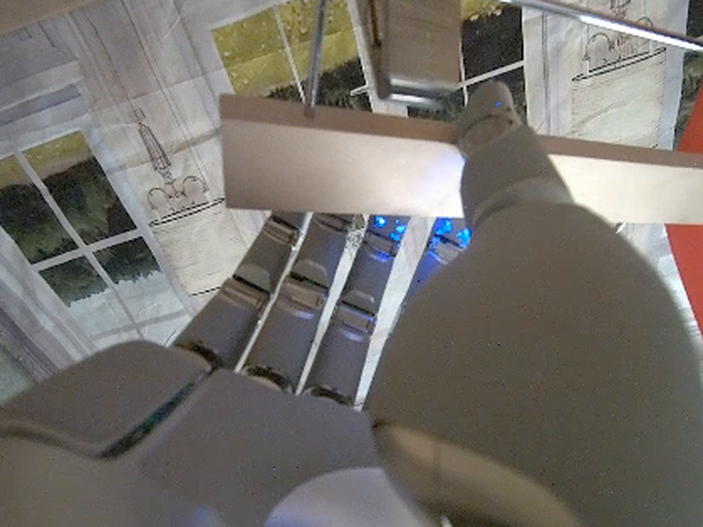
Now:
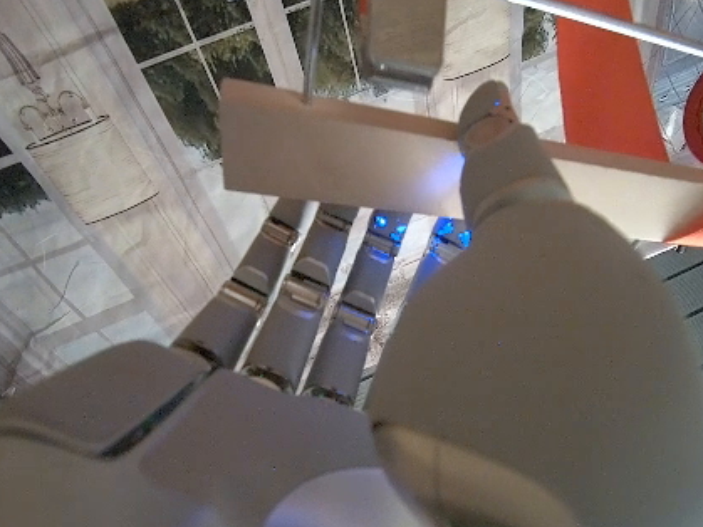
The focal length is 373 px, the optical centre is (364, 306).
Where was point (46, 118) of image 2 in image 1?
[170, 199]
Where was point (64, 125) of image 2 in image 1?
[184, 205]
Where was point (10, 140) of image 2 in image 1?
[137, 217]
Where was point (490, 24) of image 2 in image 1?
[637, 113]
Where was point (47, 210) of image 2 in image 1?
[157, 280]
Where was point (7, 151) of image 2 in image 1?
[133, 227]
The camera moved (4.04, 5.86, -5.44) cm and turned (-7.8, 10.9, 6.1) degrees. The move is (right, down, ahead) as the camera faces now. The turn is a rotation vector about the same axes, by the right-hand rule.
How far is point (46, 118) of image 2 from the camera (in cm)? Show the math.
Match in image 1: (170, 199)
Lens distortion: small, but non-square pixels can throw off triangulation
Depth ~ 46.7 cm
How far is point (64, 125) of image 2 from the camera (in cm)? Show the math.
Match in image 1: (184, 205)
Lens distortion: small, but non-square pixels can throw off triangulation
Depth ~ 47.6 cm
